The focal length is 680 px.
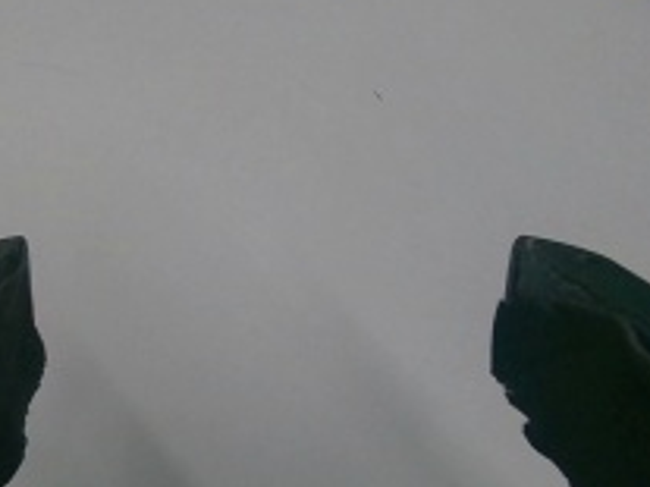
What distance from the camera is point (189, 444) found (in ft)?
0.461

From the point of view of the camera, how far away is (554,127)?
26.4cm

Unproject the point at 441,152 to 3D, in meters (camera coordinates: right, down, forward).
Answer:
(0.036, -0.030, 0.230)

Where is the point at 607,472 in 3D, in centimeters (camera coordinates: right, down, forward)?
(3.2, 2.6, 8.5)

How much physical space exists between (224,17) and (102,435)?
0.499ft

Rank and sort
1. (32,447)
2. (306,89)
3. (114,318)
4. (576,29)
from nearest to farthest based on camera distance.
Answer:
(32,447) < (114,318) < (306,89) < (576,29)

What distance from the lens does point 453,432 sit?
169 millimetres

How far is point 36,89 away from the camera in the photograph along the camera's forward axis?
17.9cm

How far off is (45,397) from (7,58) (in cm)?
10.4

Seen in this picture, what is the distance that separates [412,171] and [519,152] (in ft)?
0.157

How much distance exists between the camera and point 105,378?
141mm

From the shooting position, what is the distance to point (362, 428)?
16.0cm

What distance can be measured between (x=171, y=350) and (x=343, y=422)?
43 mm

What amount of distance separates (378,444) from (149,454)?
53 millimetres

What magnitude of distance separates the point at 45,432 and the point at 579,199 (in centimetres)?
18.7

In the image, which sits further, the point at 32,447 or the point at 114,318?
the point at 114,318

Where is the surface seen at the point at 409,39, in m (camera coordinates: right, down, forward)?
(0.030, -0.077, 0.265)

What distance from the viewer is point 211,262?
0.169m

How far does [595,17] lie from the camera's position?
0.330m

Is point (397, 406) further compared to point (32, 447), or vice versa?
point (397, 406)

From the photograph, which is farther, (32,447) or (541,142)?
(541,142)

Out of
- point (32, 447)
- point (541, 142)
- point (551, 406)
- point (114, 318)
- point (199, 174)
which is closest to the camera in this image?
point (551, 406)

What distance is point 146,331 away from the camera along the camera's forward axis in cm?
15.1
